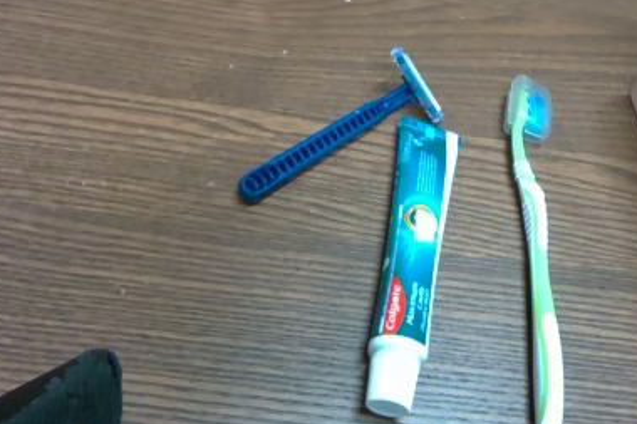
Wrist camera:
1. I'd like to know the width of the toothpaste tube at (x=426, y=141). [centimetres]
2.0 centimetres
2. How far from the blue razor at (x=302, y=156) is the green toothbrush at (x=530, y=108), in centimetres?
13.2 centimetres
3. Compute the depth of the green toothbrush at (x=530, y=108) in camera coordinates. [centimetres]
30.3 centimetres
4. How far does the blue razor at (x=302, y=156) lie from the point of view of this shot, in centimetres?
25.4 centimetres
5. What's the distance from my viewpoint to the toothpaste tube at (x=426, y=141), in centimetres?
26.6 centimetres
